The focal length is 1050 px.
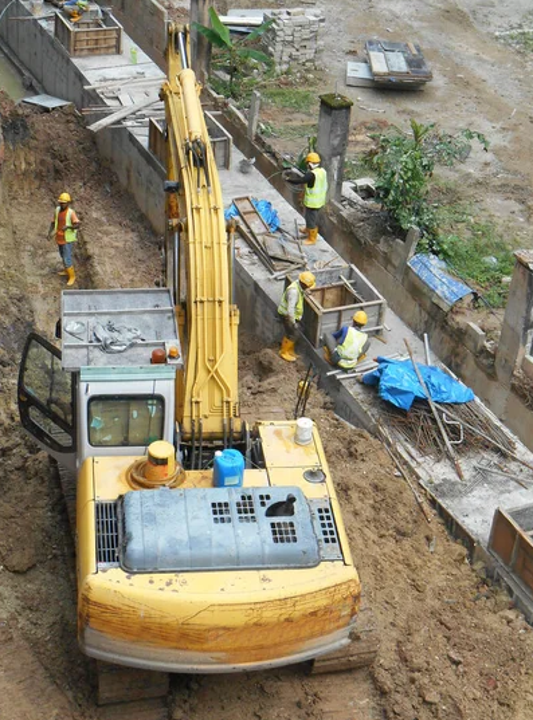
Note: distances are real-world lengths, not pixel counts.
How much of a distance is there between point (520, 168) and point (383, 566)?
14.3 meters

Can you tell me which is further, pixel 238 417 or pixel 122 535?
pixel 238 417

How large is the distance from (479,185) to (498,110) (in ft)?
14.5

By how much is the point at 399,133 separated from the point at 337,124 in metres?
4.87

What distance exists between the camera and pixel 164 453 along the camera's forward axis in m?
9.88

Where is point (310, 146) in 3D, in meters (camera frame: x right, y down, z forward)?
(0.89, -4.31, 21.26)

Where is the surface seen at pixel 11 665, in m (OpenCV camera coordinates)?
(-2.61, 3.13, 10.78)

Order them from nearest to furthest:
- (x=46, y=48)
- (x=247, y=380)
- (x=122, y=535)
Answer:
(x=122, y=535)
(x=247, y=380)
(x=46, y=48)

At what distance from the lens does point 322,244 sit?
61.7 ft

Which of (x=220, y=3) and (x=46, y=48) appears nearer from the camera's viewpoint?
(x=46, y=48)

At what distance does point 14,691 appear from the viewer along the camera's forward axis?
10555 millimetres

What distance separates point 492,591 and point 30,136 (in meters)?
14.4

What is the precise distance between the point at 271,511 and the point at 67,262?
10343 millimetres

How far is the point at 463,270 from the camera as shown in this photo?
20005 millimetres

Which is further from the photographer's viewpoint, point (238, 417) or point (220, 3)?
point (220, 3)

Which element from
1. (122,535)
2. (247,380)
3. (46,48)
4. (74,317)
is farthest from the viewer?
(46,48)

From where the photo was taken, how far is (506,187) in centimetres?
2325

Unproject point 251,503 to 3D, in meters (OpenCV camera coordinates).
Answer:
(-0.14, 1.33, 9.77)

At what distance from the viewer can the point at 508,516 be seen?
1239 centimetres

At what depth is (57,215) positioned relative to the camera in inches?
730

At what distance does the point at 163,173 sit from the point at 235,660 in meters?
12.6

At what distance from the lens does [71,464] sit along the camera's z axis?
11756 millimetres

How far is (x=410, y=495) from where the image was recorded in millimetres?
13785
